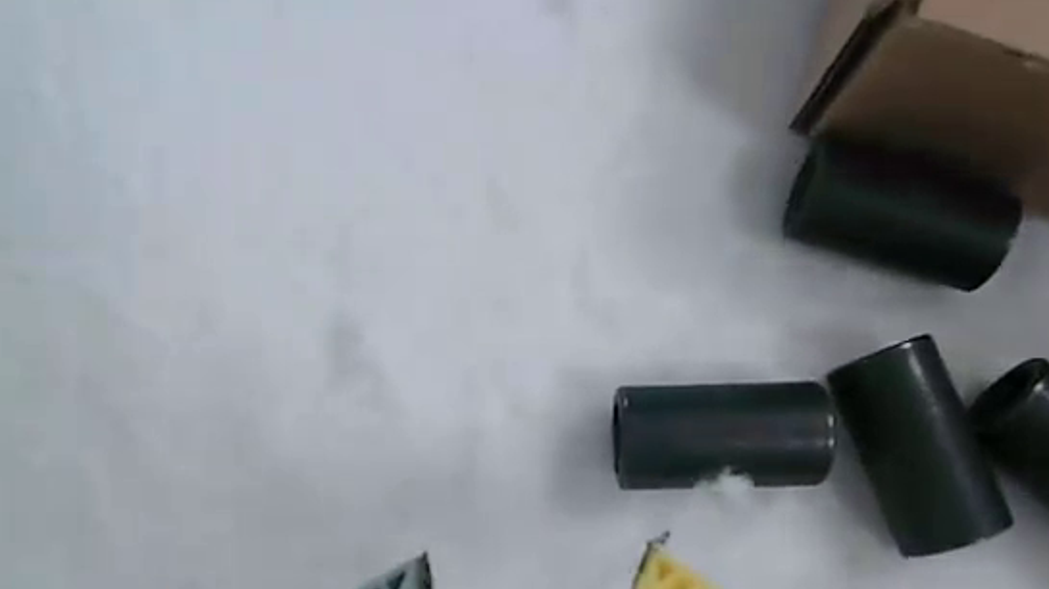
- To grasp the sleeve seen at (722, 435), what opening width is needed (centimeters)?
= 1.5
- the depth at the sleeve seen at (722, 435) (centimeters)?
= 14.2
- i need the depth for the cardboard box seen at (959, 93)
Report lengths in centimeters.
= 13.3
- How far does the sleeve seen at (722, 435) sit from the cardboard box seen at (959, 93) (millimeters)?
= 63
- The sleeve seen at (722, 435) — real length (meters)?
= 0.035
